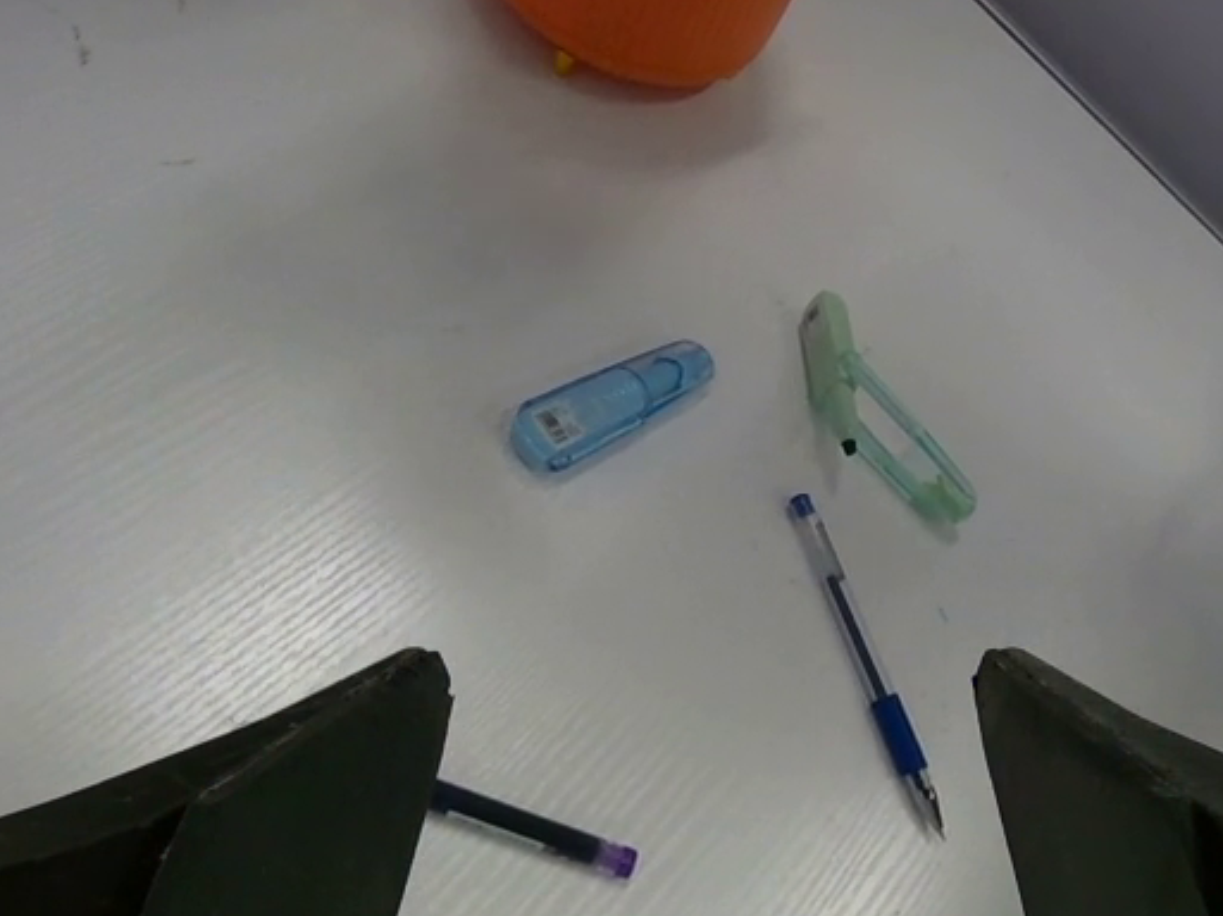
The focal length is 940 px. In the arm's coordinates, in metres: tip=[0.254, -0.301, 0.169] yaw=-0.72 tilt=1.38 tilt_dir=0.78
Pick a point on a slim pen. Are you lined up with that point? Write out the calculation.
Slim pen: at (582, 848)
Where the gripper would land, going straight down: (534, 841)
Gap right in the image: about 0.015 m
Gap up in the image: about 0.000 m
Image right, in the arm's axes = (cos(yaw), sin(yaw)) = (cos(-0.72), sin(-0.72)) = (0.752, -0.659)
Image up, in the arm's axes = (-sin(yaw), cos(yaw)) = (0.659, 0.752)
Move = gap right * image right + gap up * image up = 0.015 * (0.752, -0.659) + 0.000 * (0.659, 0.752) = (0.011, -0.010) m
Goal = tip + move = (0.254, -0.301) + (0.011, -0.010) = (0.265, -0.311) m
Length of the move = sqrt(0.011^2 + (-0.010)^2) = 0.015 m
Lined up (within 0.02 m)? 0.015 < 0.02, so yes
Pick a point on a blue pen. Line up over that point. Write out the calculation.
Blue pen: at (890, 712)
Where the gripper would land, going straight down: (534, 841)
Gap right in the image: about 0.123 m
Gap up in the image: about 0.055 m
Image right, in the arm's axes = (cos(yaw), sin(yaw)) = (cos(-0.72), sin(-0.72)) = (0.752, -0.659)
Image up, in the arm's axes = (-sin(yaw), cos(yaw)) = (0.659, 0.752)
Move = gap right * image right + gap up * image up = 0.123 * (0.752, -0.659) + 0.055 * (0.659, 0.752) = (0.129, -0.040) m
Goal = tip + move = (0.254, -0.301) + (0.129, -0.040) = (0.383, -0.341) m
Length of the move = sqrt(0.129^2 + (-0.040)^2) = 0.135 m
Lined up before moving (within 0.02 m)? 0.135 >= 0.02, so no
